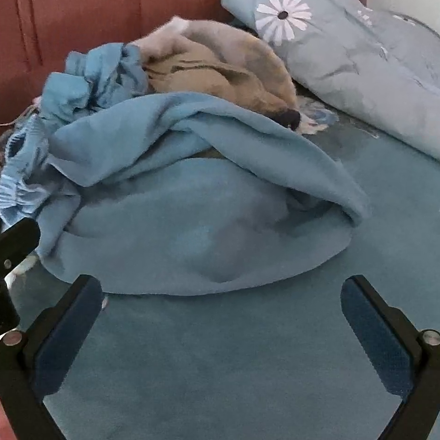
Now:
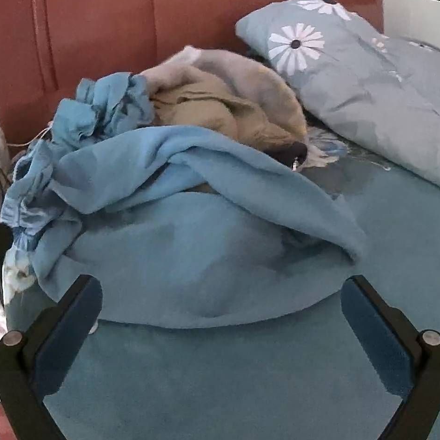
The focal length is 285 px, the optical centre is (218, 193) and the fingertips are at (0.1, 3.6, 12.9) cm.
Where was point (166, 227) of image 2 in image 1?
[172, 194]
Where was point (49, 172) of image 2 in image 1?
[45, 147]
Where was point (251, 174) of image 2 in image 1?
[258, 138]
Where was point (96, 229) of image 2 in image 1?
[97, 201]
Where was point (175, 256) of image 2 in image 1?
[182, 223]
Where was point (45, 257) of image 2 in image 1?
[45, 235]
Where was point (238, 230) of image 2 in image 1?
[247, 194]
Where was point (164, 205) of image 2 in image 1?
[168, 173]
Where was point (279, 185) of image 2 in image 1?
[285, 148]
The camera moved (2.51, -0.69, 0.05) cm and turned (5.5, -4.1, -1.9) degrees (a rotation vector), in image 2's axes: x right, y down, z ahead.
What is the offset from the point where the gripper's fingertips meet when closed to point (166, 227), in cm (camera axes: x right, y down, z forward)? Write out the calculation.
In image 1: (172, 194)
Lens distortion: small
With the camera's turn undone = (172, 194) rotated by (-5.5, 4.1, 1.9) degrees = (192, 220)
Disparity in x = 192 - 166 = 26 px
Pixels from centre = 192 - 218 = -26 px
Depth = (focal length · move right - pixels from centre · move ahead) / disparity = (285 · 2.51 - (-26) · 0.05) / 26 = (715.35 - (-1.3)) / 26 = 716.65 / 26 = 27.6 cm
Right of the camera = (x - centre x) · depth / focal length = (166 - 218) · 27.6 / 285 = -5.0 cm
Down from the camera = (y - centre y) · depth / focal length = (227 - 193) · 27.6 / 285 = 3.3 cm
Offset = (right, down, depth) - fingertips = (-5.0, 3.3, 27.6) - (0.1, 3.6, 12.9) = (-5.1, -0.3, 14.7) cm
Between the fingers? no
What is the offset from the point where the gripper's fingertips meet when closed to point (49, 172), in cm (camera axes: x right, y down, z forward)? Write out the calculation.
In image 1: (45, 147)
Lens distortion: significant, but it mostly cancels in the depth
With the camera's turn undone = (45, 147) rotated by (-5.5, 4.1, 1.9) degrees = (75, 171)
Disparity in x = 75 - 49 = 26 px
Pixels from centre = 75 - 218 = -143 px
Depth = (focal length · move right - pixels from centre · move ahead) / disparity = (285 · 2.51 - (-143) · 0.05) / 26 = (715.35 - (-7.15)) / 26 = 722.5 / 26 = 27.8 cm
Right of the camera ≈ -18.9 cm
Down from the camera ≈ -2.3 cm
Offset = (right, down, depth) - fingertips = (-18.9, -2.3, 27.8) - (0.1, 3.6, 12.9) = (-19.0, -5.9, 14.9) cm
Between the fingers? no
